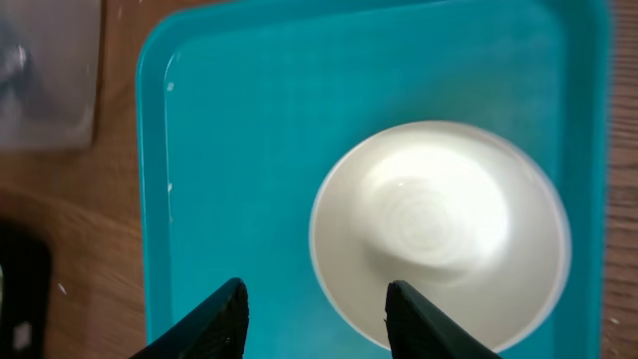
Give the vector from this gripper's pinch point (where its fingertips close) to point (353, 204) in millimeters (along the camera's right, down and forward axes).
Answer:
(25, -17, 118)

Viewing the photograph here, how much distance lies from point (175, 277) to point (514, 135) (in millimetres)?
272

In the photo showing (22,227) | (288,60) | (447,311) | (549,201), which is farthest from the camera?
(22,227)

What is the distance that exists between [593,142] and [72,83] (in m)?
0.398

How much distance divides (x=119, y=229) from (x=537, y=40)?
1.131 ft

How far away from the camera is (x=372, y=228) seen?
21.4cm

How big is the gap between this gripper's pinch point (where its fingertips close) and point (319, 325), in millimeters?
156

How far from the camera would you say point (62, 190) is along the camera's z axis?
309 millimetres

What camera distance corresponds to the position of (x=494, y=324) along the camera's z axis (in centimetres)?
18.5

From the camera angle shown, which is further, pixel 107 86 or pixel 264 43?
pixel 107 86

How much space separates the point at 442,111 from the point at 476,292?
112mm

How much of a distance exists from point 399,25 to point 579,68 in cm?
10.2

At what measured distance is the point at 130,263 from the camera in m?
0.288

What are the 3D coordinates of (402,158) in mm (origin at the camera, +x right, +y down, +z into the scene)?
(54, -13, 203)

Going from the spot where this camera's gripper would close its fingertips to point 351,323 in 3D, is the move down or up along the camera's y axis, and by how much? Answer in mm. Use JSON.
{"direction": "down", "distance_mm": 55}

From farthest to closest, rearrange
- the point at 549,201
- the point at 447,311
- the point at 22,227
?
1. the point at 22,227
2. the point at 447,311
3. the point at 549,201

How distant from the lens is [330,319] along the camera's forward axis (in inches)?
9.07

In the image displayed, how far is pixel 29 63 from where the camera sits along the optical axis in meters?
0.310

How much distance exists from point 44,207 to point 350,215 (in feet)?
1.021

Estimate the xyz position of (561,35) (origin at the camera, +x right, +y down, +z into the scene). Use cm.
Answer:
(13.6, -7.9, 17.7)

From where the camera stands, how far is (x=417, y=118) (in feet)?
0.671

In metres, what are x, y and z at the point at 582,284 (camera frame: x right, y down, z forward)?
(0.148, 0.059, 0.178)

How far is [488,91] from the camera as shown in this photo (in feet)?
0.626

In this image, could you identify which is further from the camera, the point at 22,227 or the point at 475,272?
the point at 22,227

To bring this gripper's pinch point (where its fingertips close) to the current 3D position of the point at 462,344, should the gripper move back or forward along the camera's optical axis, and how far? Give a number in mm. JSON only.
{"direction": "back", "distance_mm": 36}

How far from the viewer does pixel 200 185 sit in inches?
10.17

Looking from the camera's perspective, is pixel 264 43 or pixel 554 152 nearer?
pixel 554 152
